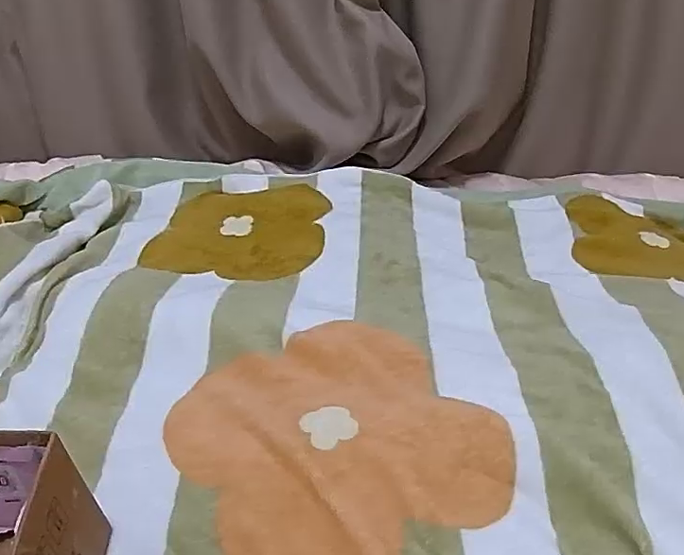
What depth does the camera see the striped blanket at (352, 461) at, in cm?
39.8 cm
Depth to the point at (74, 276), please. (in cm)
66.0 cm
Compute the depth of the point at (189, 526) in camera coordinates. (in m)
0.360 m
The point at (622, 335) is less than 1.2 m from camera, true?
Yes
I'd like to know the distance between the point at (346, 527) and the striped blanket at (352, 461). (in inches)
2.1 in
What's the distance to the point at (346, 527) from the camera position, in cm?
35.4 cm
